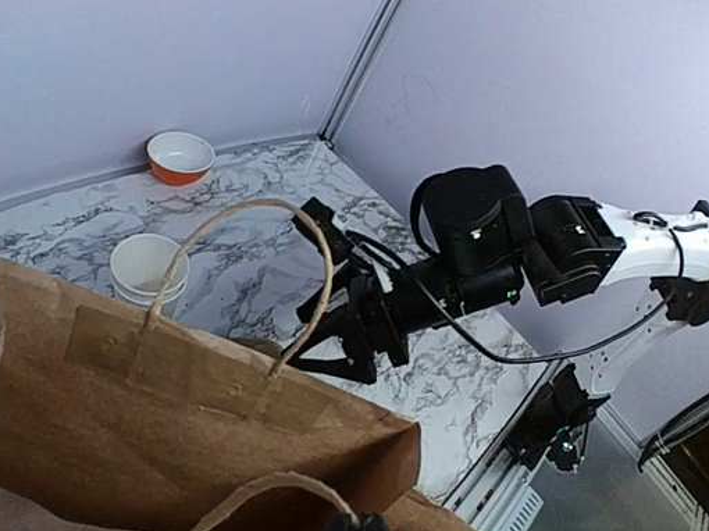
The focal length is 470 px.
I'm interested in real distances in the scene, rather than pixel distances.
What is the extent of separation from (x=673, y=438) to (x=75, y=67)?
1.209m

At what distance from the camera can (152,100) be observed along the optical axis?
694mm

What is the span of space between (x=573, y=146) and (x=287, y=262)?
54.2 centimetres

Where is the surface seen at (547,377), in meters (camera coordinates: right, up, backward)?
(0.363, -0.208, -0.817)

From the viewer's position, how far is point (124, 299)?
453mm

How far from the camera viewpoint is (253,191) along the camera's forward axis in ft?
2.731

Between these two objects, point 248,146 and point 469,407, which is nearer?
point 469,407

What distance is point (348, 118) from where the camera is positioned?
1.075 meters

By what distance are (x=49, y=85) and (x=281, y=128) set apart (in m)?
0.538

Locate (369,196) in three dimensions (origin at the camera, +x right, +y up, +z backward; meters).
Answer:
(0.030, 0.143, -0.975)

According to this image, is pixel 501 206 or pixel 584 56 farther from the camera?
pixel 584 56

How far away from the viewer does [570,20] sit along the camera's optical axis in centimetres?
69.1

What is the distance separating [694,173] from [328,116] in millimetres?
786

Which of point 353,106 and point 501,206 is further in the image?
point 353,106

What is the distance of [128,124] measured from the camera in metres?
0.691

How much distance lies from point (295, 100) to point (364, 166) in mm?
231

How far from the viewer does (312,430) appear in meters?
0.273

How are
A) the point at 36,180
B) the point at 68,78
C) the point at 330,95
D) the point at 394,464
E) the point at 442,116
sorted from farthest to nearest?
the point at 330,95 → the point at 442,116 → the point at 36,180 → the point at 68,78 → the point at 394,464

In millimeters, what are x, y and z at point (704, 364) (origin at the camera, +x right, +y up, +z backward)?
(646, -175, -688)

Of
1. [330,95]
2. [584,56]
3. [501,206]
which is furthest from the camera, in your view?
[330,95]

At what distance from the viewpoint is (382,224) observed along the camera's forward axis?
92.7 cm

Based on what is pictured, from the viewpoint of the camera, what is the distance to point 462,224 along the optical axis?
12.05 inches

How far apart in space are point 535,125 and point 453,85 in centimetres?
18.7
